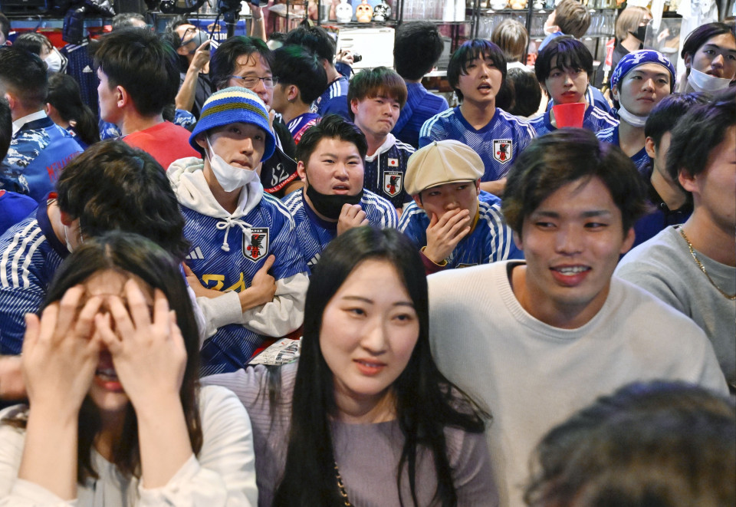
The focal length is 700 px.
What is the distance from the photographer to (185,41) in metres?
4.96

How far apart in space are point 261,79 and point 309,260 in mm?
1155

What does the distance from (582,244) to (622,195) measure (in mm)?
162

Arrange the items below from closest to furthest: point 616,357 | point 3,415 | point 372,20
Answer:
1. point 3,415
2. point 616,357
3. point 372,20

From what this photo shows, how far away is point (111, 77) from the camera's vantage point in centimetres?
292

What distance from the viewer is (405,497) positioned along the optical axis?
1.45 m

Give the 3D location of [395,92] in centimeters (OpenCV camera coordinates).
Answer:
(14, -81, 351)

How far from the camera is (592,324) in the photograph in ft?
5.08

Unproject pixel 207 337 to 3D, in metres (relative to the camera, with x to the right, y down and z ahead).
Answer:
(-0.50, 0.26, 2.17)

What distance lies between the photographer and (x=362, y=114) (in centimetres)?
347

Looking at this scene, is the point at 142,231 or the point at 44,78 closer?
the point at 142,231

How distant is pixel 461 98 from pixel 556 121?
553 mm

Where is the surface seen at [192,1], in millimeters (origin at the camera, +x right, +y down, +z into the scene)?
(-1379, -1985, 5473)

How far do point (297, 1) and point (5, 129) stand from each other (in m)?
4.47

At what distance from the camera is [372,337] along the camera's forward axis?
1396 millimetres

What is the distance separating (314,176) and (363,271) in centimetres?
136

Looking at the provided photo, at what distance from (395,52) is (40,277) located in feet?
9.86

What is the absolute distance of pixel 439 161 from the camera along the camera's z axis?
2422 mm

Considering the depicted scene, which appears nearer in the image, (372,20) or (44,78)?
(44,78)

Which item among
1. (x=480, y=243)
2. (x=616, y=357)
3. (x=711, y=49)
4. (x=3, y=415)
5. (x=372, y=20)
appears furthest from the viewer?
(x=372, y=20)

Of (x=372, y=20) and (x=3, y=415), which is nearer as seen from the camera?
(x=3, y=415)

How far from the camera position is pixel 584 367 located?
155 centimetres

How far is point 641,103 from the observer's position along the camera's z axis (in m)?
3.34
